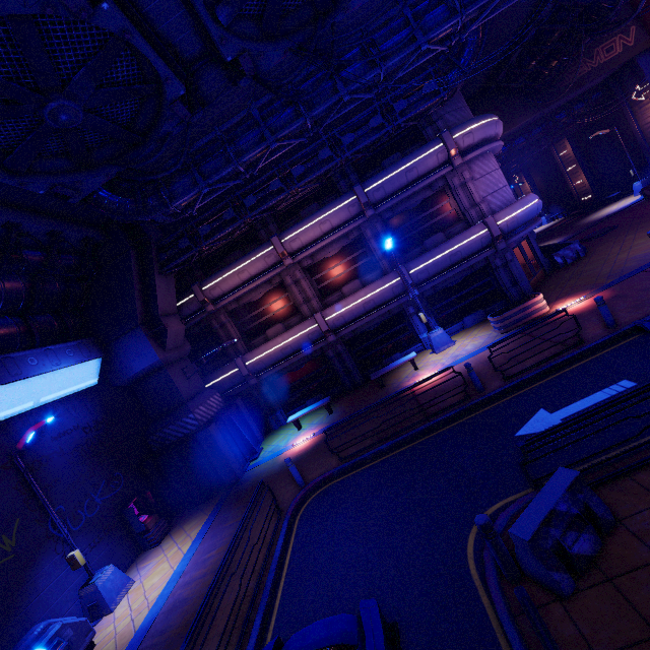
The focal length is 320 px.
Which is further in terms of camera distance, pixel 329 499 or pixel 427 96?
pixel 427 96

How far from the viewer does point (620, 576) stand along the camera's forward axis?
4.29m

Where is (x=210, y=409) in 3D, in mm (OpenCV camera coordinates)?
(-5724, 4248, 16281)

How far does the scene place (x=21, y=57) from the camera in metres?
6.26

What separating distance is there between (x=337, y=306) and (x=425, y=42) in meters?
10.9

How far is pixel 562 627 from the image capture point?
4.12m

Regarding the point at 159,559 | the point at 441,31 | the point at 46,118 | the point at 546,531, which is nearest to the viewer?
the point at 546,531

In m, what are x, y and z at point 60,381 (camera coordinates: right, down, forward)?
(-10.42, 2.22, 12.80)

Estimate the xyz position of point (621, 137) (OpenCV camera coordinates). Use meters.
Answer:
(24.77, -15.68, 27.19)

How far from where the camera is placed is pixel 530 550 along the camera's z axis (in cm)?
446

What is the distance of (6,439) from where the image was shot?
10.8m

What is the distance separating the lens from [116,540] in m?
12.3

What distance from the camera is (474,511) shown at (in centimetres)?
669

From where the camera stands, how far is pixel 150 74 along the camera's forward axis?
7.91 meters

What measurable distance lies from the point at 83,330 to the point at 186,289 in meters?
5.52

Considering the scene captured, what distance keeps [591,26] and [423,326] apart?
56.4ft

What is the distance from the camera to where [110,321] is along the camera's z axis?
578 inches

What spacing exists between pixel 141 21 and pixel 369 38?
5597 mm

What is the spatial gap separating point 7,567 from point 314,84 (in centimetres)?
1671

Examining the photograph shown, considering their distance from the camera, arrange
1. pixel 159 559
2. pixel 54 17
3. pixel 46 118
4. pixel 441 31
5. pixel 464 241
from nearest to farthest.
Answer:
pixel 54 17 < pixel 46 118 < pixel 441 31 < pixel 159 559 < pixel 464 241

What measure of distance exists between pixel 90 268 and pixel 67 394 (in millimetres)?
5262

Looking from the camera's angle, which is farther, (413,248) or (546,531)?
(413,248)

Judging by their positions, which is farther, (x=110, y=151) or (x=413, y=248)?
(x=413, y=248)
